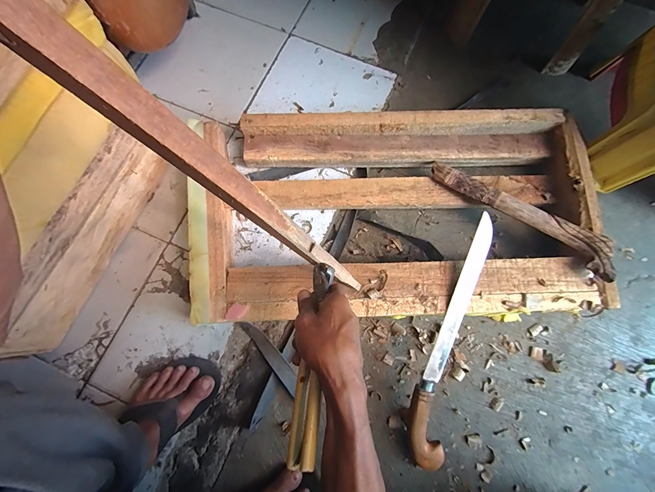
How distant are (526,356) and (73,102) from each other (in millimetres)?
878

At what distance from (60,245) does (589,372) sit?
99.1 cm

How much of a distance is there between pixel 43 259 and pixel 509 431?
0.869m

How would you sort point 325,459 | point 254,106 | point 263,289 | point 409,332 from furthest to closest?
point 254,106 → point 409,332 → point 263,289 → point 325,459

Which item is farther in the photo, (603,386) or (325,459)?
(603,386)

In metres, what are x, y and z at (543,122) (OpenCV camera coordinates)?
(0.443, -0.254, 0.599)

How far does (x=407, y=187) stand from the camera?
619mm

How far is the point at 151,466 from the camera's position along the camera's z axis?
0.513 m

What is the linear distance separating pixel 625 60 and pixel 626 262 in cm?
42.7

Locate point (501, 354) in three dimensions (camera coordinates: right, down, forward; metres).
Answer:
(0.342, 0.213, 0.574)

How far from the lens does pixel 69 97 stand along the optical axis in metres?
0.411

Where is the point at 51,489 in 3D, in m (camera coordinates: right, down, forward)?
(-0.218, 0.193, 0.231)

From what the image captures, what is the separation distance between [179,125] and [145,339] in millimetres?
513

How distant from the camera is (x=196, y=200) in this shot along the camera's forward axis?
1.777 feet

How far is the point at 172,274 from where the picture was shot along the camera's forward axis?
1.969 feet

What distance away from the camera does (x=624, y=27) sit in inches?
28.41

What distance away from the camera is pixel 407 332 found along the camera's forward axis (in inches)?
23.10

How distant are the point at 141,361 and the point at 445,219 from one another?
0.680 m

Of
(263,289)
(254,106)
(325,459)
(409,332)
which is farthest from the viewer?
(254,106)

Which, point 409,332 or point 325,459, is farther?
point 409,332

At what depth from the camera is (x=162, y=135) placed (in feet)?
0.667

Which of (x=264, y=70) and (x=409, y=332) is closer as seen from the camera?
(x=409, y=332)

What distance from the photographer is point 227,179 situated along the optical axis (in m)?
0.251
